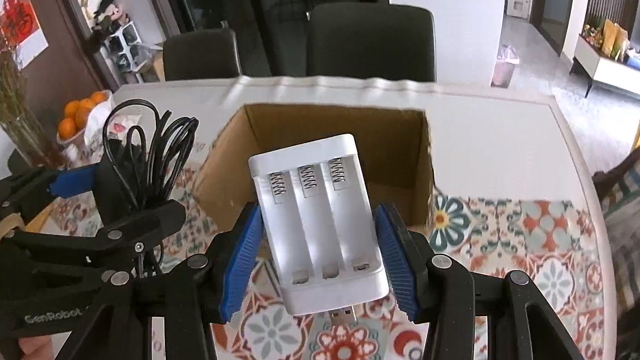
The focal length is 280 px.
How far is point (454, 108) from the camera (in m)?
0.51
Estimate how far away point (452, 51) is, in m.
1.31
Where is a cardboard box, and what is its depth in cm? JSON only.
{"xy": [393, 138], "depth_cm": 32.7}
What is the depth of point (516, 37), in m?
2.19
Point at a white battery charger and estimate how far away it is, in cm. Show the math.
Pixel: (318, 221)
Edges: (268, 241), (372, 216)
Size in pixels = √((372 − 268)² + (241 − 216)²) = 107 px
True size ≈ 4.5 cm
Distance from the camera = focal length × true size / size in pixels = 280 × 4.5 / 107 = 11.8 cm
